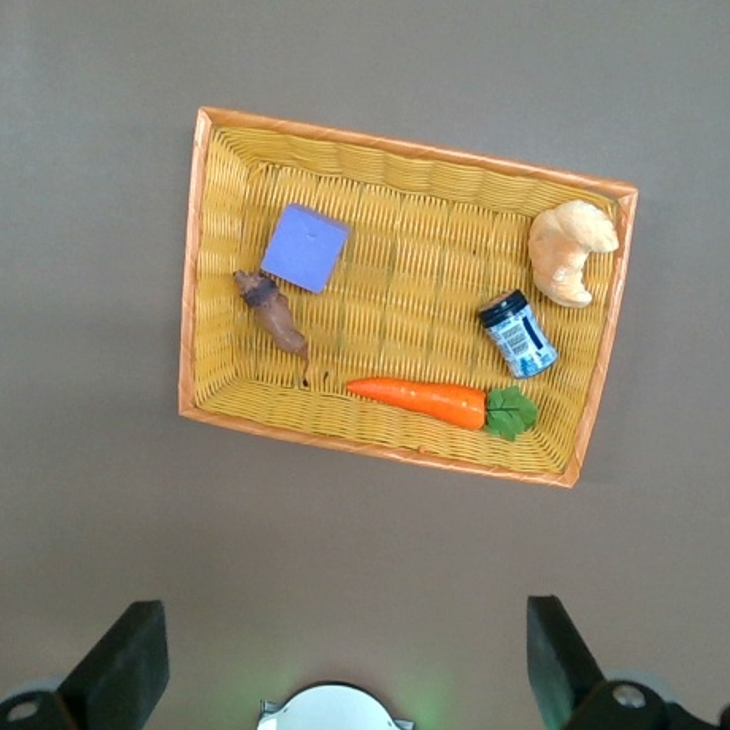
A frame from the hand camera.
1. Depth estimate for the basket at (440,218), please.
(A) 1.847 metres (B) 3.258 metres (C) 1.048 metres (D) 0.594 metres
D
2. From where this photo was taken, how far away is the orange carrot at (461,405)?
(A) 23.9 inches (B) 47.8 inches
A
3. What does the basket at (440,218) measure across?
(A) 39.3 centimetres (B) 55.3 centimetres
A
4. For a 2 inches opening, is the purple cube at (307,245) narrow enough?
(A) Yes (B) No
B
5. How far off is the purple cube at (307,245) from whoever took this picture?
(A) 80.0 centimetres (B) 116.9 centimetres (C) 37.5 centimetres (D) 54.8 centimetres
D
